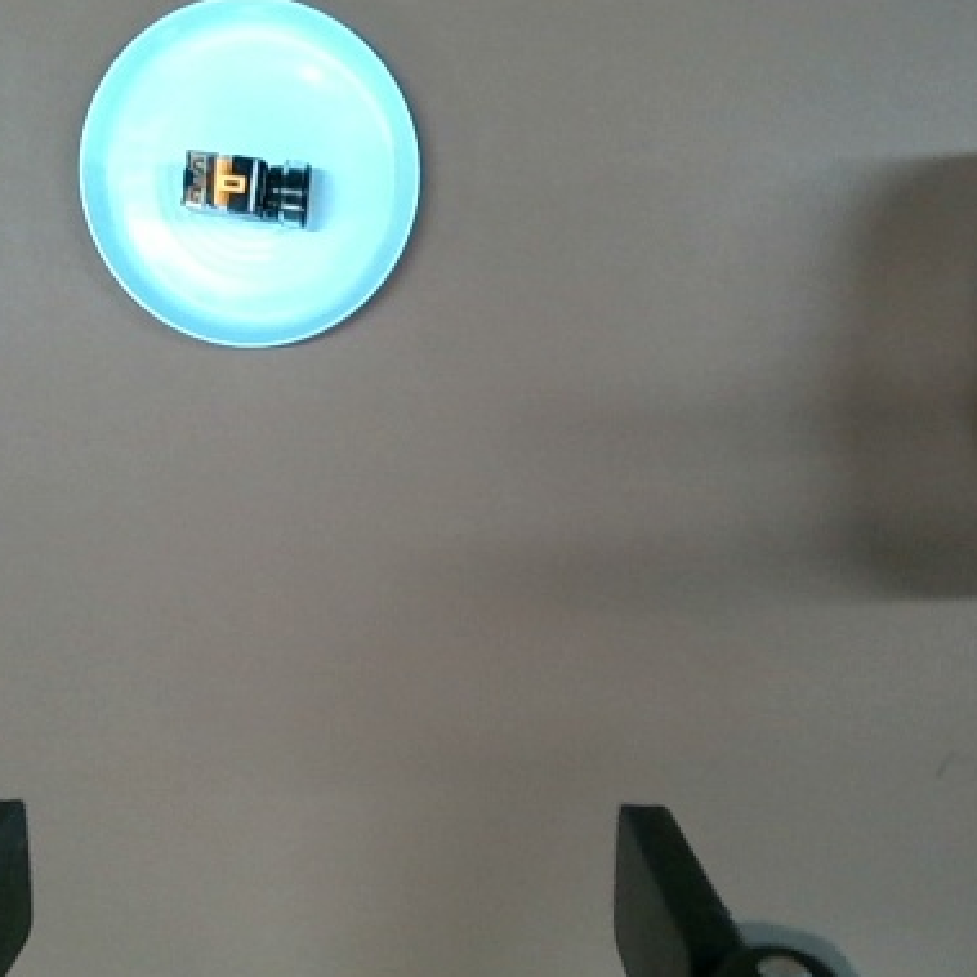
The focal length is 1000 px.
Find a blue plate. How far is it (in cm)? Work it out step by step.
Location: (241, 73)
Edges: (81, 171), (418, 171)
Apparent size = 418 − 81 = 337 px
Physical size ≈ 18.4 cm
Depth = focal length × physical size / apparent size = 1000 × 18.4 / 337 = 54.6 cm
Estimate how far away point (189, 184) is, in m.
0.53
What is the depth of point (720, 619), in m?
0.60
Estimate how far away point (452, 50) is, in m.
0.55
